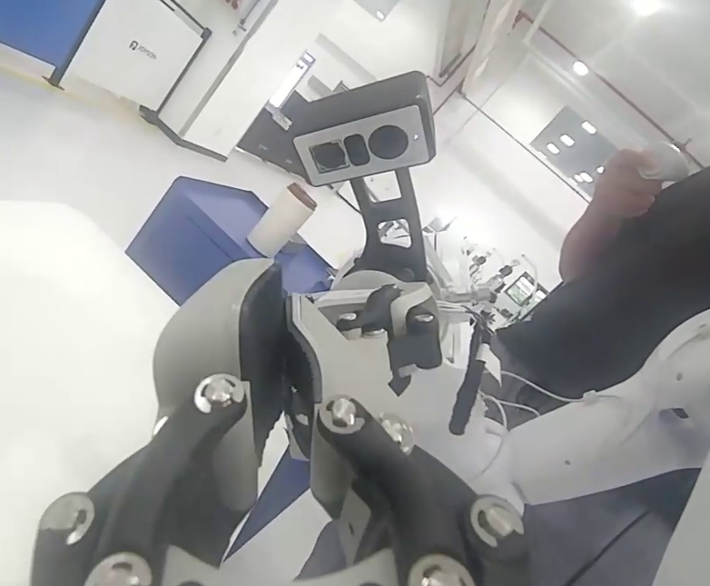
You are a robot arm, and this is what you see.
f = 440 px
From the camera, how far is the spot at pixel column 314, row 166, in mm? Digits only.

220

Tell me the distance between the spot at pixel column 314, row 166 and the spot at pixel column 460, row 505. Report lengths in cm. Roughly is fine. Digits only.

18

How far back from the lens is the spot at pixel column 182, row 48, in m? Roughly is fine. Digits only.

4.21

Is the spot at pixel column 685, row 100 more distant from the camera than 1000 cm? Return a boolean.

false

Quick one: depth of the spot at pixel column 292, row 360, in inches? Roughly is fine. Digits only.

5

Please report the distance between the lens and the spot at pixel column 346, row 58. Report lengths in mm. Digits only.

6462

